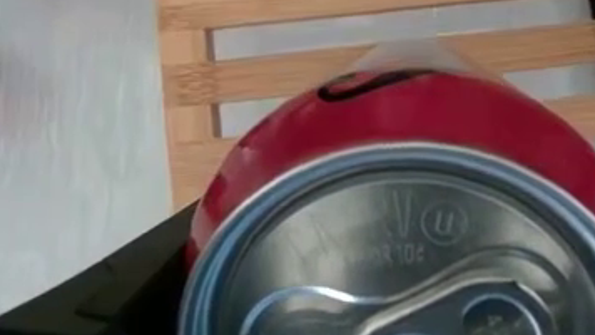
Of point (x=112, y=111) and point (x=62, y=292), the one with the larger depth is point (x=112, y=111).
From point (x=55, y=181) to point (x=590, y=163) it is 35 centimeters.
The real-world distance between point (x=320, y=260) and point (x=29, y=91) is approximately 35 centimeters.
